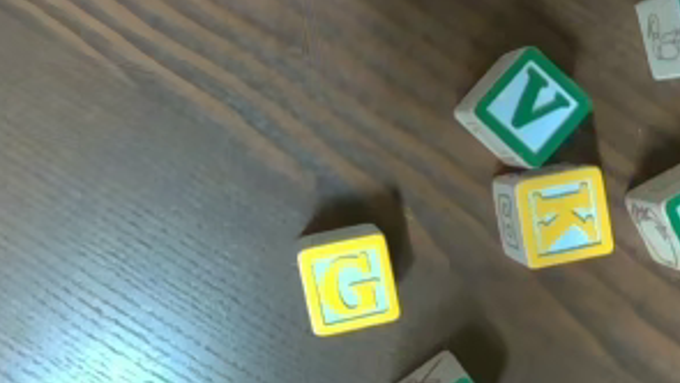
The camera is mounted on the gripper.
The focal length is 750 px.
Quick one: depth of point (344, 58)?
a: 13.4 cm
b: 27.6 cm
b: 27.6 cm
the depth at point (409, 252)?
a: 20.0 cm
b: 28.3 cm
b: 28.3 cm
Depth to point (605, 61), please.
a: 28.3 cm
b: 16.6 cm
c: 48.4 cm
a: 28.3 cm
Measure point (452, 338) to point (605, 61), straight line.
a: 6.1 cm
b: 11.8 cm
b: 11.8 cm
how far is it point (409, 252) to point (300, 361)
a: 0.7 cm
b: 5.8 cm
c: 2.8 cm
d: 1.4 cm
b: 5.8 cm
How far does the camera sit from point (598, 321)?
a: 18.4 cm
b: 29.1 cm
b: 29.1 cm
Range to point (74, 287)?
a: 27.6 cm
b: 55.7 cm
a: 27.6 cm
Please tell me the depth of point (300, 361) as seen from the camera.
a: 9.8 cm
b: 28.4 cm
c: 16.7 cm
b: 28.4 cm
